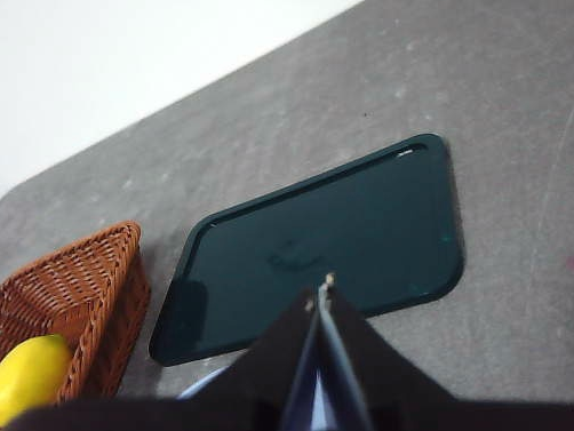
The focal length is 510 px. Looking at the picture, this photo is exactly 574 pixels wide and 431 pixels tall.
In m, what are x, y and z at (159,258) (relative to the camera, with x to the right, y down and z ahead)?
(-0.132, 0.045, 0.549)

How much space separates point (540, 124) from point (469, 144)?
5.3 centimetres

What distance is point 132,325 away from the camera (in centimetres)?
46.4

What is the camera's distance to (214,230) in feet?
1.696

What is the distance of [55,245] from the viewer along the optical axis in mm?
735

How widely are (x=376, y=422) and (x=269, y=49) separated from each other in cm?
77.2

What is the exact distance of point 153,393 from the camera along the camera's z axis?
0.414 meters

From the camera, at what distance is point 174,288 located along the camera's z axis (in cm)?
48.2

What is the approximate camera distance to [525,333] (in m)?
0.275

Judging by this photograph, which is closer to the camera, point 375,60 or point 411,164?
point 411,164

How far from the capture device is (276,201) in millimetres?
486

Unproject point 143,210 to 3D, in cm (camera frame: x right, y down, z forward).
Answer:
(-17.7, -0.6, 65.3)

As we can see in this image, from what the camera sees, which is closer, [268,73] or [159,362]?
[159,362]

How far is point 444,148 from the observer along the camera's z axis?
0.399 metres

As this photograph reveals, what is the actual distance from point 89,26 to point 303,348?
0.825 metres

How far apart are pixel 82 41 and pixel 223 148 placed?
13.72 inches

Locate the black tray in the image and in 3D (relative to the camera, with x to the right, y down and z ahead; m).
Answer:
(321, 241), at (0.028, 0.021, 0.411)

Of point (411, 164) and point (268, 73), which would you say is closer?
point (411, 164)
